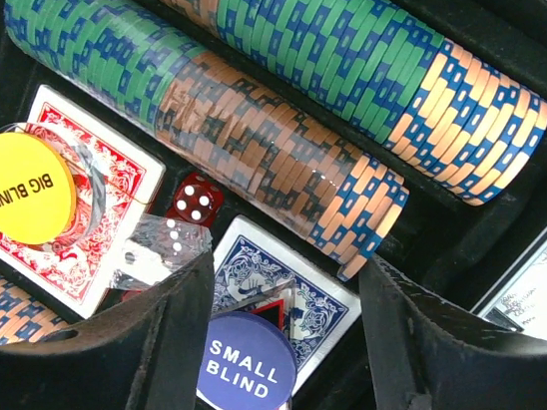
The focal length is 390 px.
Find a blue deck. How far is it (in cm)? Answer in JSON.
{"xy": [299, 270], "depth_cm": 16.0}
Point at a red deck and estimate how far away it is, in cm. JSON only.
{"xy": [61, 259], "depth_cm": 18.4}
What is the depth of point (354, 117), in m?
0.129
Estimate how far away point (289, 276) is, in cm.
16.2
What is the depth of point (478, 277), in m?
0.127
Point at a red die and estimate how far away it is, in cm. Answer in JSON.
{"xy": [196, 202], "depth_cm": 16.4}
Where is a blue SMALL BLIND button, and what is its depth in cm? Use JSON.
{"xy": [247, 365], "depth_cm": 16.0}
